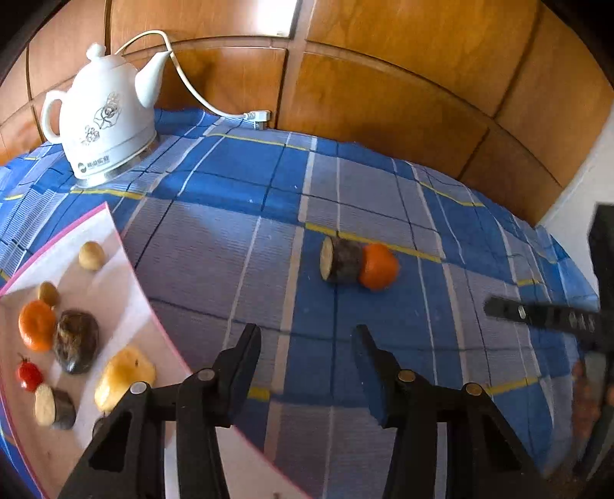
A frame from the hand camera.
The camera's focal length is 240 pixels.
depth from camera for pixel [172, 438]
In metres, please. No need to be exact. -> Somewhere near 0.10 metres.
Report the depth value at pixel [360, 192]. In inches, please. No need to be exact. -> It's about 11 inches away.
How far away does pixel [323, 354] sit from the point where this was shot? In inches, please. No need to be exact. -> The camera is 6 inches from pixel [323, 354].
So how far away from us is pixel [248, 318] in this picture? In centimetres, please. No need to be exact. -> The depth is 16 centimetres.
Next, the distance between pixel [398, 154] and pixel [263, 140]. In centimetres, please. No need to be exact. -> 25 centimetres
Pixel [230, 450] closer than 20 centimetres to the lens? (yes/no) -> Yes
